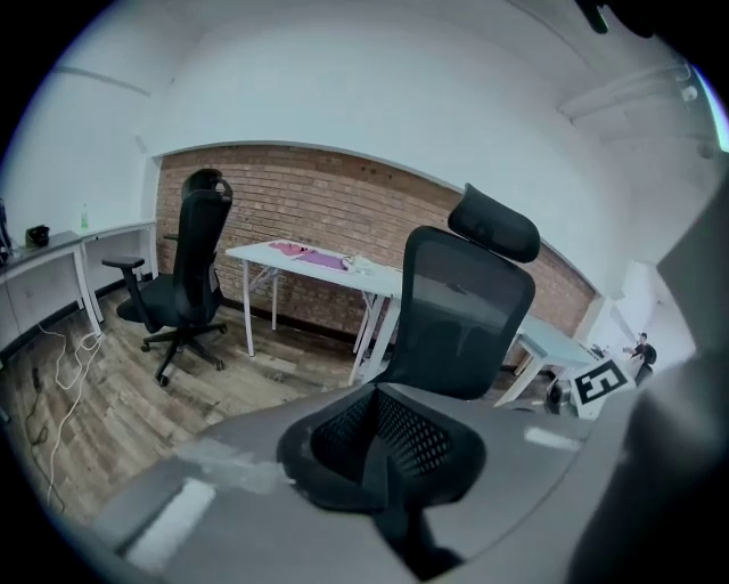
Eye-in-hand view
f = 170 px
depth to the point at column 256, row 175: 0.973m.
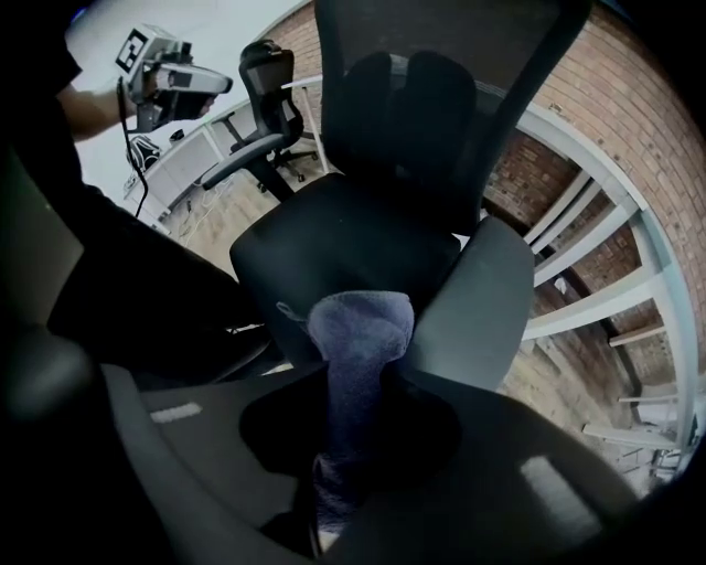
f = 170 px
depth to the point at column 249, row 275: 0.373m.
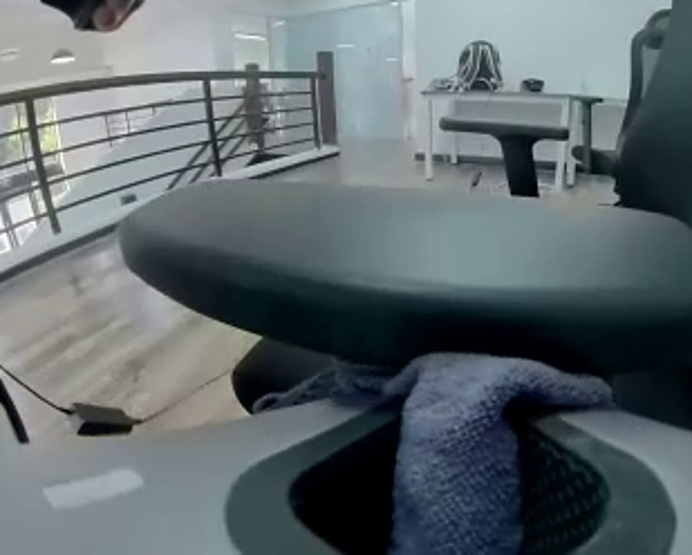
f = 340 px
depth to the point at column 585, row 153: 1.198m.
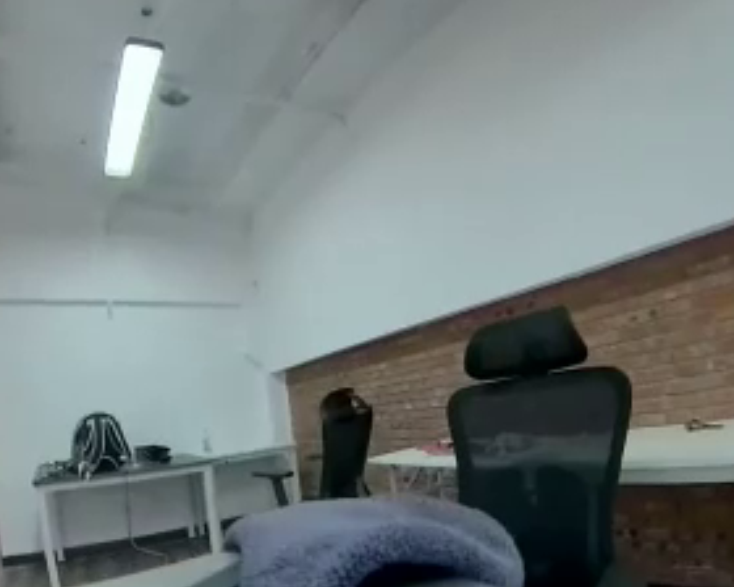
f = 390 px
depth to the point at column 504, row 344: 1.094m.
